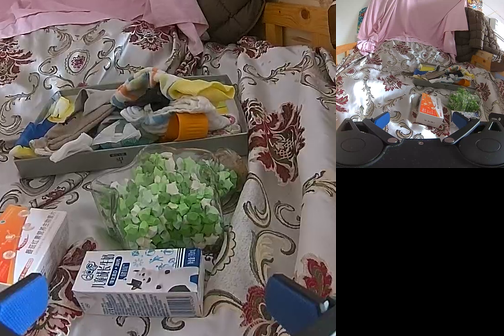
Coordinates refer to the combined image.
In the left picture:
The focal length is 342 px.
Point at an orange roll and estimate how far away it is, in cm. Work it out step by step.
Location: (190, 126)
Opposite edges: (167, 127), (208, 124)
Span in pixels = sqrt((208 - 167)**2 + (127 - 124)**2) = 41 px
Actual span ~ 5.6 cm
Depth = focal length * actual span / span in pixels = 342 * 5.6 / 41 = 46.7 cm
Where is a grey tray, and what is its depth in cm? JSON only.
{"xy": [70, 163], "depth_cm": 48.2}
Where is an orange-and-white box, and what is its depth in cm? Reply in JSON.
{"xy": [15, 250], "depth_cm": 31.3}
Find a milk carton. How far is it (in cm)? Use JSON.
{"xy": [141, 282], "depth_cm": 28.2}
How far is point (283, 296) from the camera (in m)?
0.12
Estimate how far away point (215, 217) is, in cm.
32.4
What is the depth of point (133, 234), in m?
0.32
